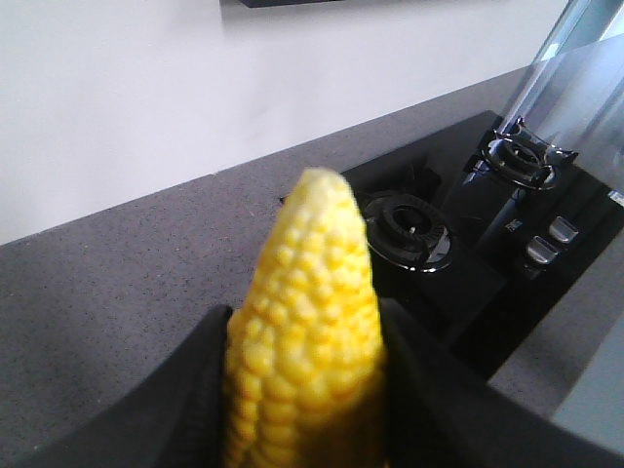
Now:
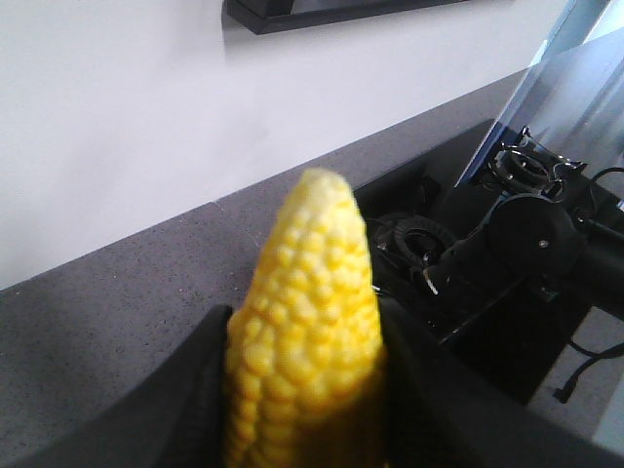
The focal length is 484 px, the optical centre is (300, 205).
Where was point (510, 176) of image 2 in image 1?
[502, 163]
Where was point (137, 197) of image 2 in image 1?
[141, 162]
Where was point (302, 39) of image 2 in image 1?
[298, 20]
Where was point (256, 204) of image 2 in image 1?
[254, 178]
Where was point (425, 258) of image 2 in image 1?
[411, 231]
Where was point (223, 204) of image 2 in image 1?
[222, 176]
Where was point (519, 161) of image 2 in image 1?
[511, 149]
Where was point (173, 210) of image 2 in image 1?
[174, 178]
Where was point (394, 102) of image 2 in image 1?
[392, 90]
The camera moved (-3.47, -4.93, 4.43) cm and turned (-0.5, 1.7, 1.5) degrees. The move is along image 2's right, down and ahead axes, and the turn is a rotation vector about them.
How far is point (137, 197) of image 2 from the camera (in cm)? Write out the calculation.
In image 1: (141, 162)
Lens distortion: small
Corrected for the turn = (141, 162) rotated by (0.5, -1.7, -1.5) degrees = (124, 162)
Shift in y = 162 - 197 = -35 px
Pixels from centre = 162 - 205 = -43 px
Depth = (focal length · move down - pixels from centre · move ahead) / shift = (484 · (-4.93) - (-43) · 4.43) / (-35) = (-2386.12 - (-190.49)) / (-35) = -2195.63 / (-35) = 62.7 cm
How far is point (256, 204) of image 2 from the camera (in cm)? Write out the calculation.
In image 1: (254, 178)
Lens distortion: small
Corrected for the turn = (254, 178) rotated by (0.5, -1.7, -1.5) degrees = (239, 175)
Shift in y = 175 - 204 = -29 px
Pixels from centre = 175 - 205 = -30 px
Depth = (focal length · move down - pixels from centre · move ahead) / shift = (484 · (-4.93) - (-30) · 4.43) / (-29) = (-2386.12 - (-132.9)) / (-29) = -2253.22 / (-29) = 77.7 cm
